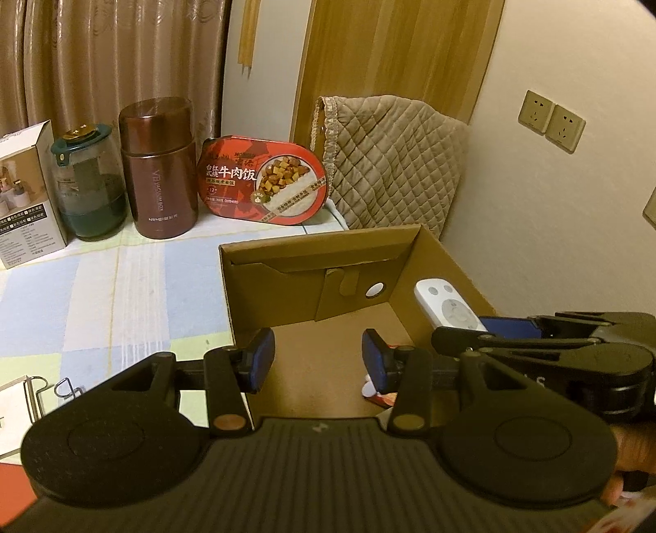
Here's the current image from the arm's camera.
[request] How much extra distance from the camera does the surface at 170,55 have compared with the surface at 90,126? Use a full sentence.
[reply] The camera's distance to the surface at 170,55 is greater than its distance to the surface at 90,126 by 56.8 centimeters.
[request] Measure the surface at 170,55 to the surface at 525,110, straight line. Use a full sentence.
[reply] As the crow flies, the surface at 170,55 to the surface at 525,110 is 121.4 centimeters.
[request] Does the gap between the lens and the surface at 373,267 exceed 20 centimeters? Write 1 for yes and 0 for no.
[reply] 1
